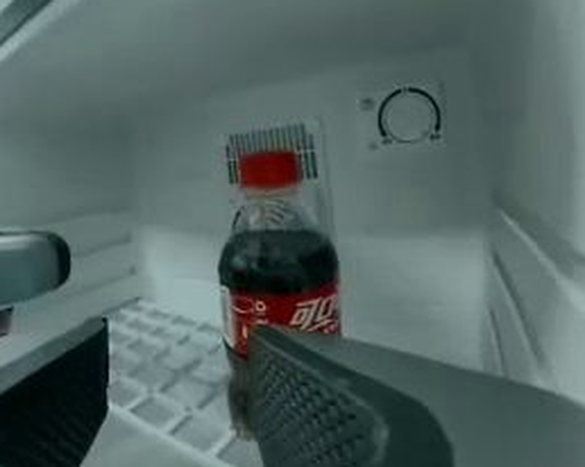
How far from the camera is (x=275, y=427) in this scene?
0.335ft

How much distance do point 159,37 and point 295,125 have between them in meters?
0.158

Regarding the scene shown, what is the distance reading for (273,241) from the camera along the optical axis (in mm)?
163

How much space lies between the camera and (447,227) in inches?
10.46

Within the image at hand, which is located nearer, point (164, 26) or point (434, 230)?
point (164, 26)

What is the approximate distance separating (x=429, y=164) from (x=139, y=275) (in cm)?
33.1

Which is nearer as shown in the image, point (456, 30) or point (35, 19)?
point (35, 19)

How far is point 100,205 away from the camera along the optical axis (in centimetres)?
33.2

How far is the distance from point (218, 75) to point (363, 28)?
0.385 ft

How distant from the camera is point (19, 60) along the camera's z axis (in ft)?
0.433

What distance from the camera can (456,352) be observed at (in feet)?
0.958

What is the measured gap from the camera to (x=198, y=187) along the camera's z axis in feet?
1.121

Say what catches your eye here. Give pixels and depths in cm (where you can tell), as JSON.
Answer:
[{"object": "open fridge", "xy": [515, 23]}, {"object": "dark cola bottle", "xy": [280, 270], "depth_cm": 15.9}]

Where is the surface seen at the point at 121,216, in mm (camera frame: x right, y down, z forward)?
(-192, -14, 358)

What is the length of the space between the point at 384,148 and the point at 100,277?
0.312 metres

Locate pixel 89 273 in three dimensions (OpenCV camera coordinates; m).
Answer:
(-0.212, 0.052, 0.330)

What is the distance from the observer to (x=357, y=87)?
261mm

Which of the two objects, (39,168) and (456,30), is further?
(39,168)
